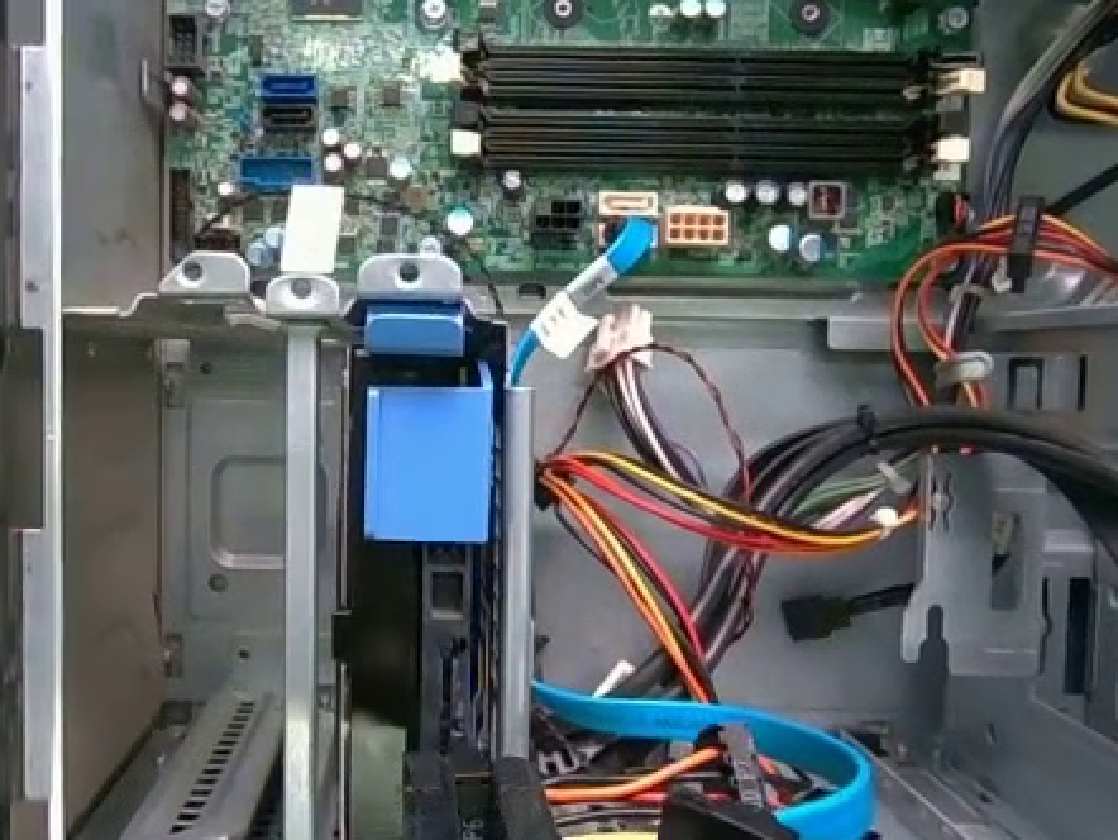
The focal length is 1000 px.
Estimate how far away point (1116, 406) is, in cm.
23.8
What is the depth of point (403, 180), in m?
0.303
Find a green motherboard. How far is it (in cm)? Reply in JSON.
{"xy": [519, 18], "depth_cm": 30.3}
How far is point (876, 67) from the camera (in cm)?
29.7
